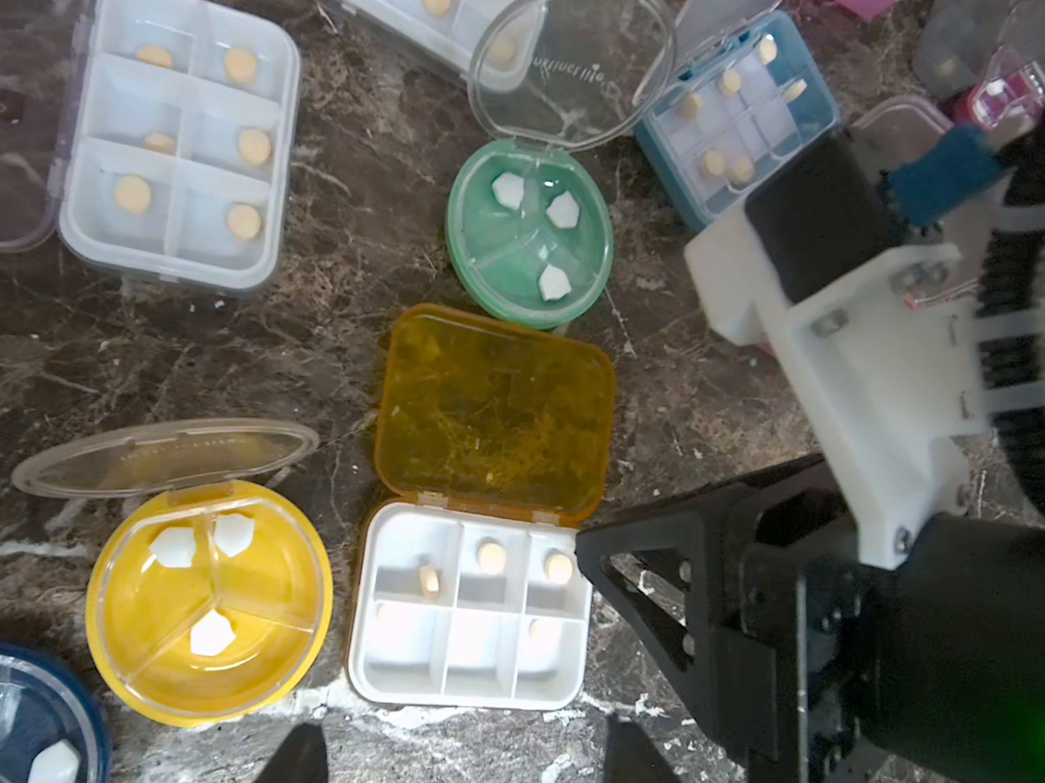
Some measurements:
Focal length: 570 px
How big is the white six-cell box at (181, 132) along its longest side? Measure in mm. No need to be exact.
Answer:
That's around 95 mm.
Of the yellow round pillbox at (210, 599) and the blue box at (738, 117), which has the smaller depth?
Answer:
I'd say the yellow round pillbox.
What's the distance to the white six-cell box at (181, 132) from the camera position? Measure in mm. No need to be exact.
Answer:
About 201 mm.
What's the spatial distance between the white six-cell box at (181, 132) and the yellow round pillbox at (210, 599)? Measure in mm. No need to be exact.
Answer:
Somewhere around 154 mm.
